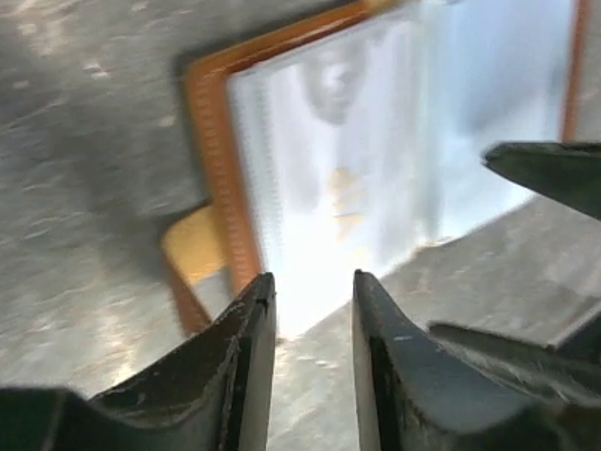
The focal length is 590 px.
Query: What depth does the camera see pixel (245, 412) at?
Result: 8.8 centimeters.
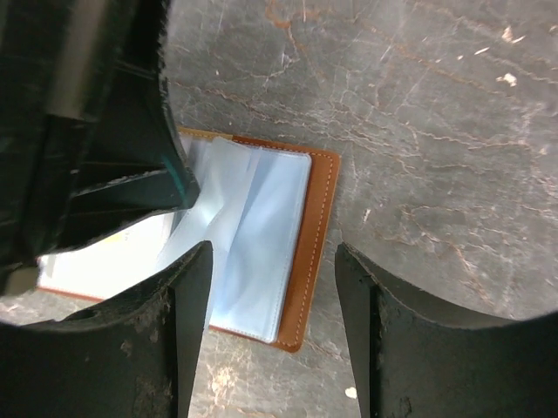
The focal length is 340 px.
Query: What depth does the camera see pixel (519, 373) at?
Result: 4.3 centimeters.
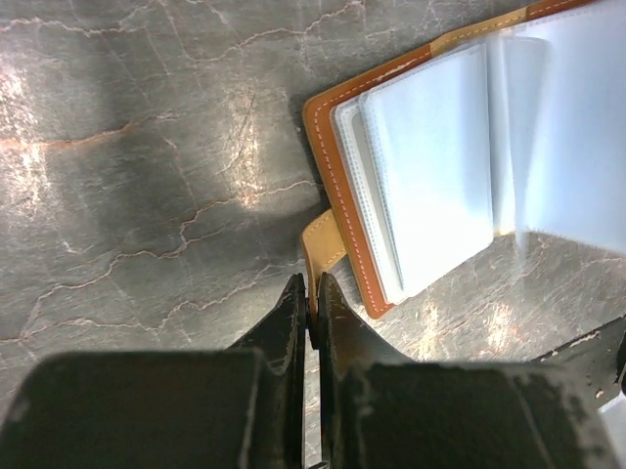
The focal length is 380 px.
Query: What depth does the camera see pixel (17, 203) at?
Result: 10.4 centimeters.
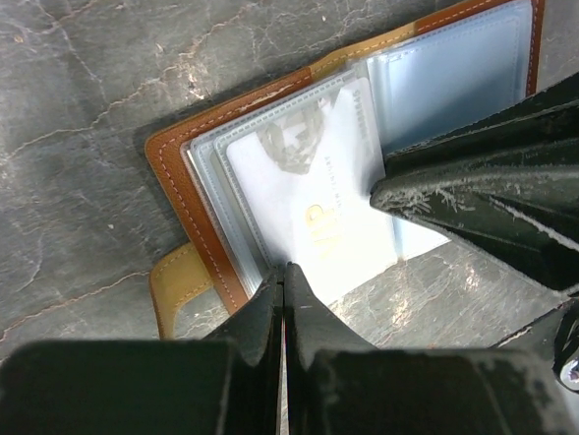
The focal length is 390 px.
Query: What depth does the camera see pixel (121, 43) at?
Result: 10.3 centimeters.
